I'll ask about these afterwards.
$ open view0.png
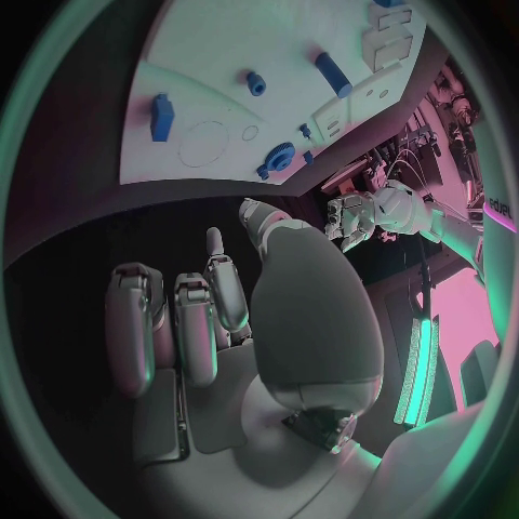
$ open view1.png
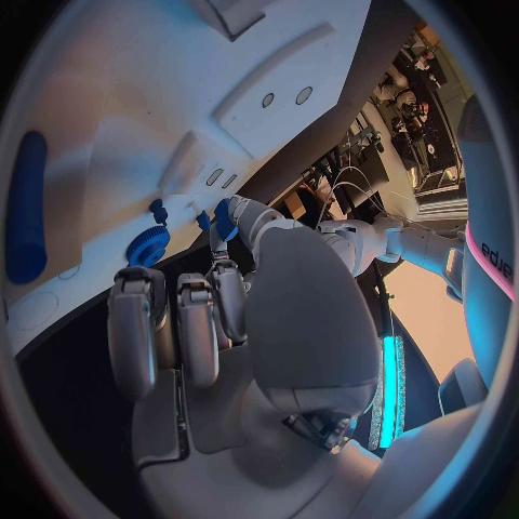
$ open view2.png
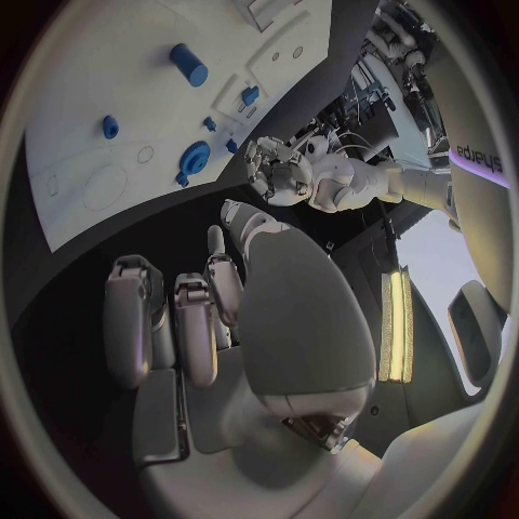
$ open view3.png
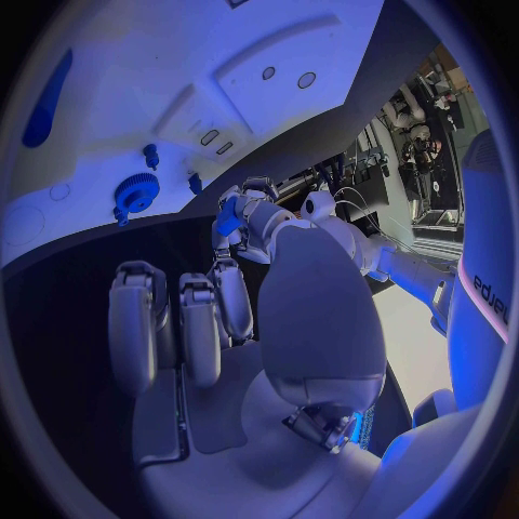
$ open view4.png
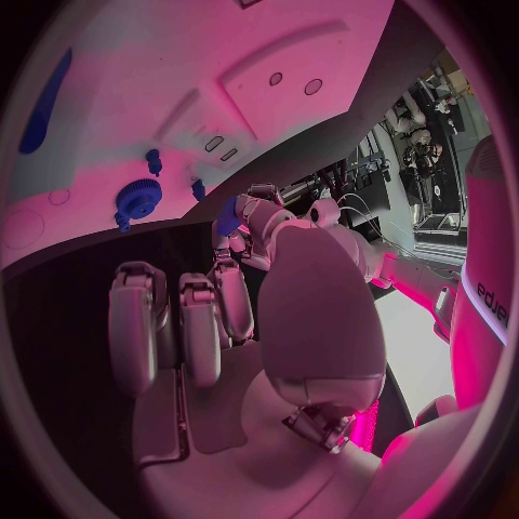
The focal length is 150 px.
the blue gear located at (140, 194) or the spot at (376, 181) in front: The blue gear located at (140, 194)
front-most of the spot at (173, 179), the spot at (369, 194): The spot at (173, 179)
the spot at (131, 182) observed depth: 121 mm
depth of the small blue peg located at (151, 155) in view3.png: 108 mm
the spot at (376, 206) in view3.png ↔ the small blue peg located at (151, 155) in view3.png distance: 1520 mm
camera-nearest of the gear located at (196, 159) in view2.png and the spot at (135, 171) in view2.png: The spot at (135, 171) in view2.png
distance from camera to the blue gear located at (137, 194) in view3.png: 137 mm
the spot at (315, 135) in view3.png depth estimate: 269 mm
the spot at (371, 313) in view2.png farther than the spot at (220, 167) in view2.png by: 923 mm
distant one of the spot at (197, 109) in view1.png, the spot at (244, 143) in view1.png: The spot at (244, 143) in view1.png
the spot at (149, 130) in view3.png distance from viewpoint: 90 mm
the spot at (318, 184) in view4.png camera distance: 1341 mm
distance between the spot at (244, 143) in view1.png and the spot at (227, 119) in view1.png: 43 mm
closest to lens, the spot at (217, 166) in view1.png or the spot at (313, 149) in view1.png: The spot at (217, 166) in view1.png
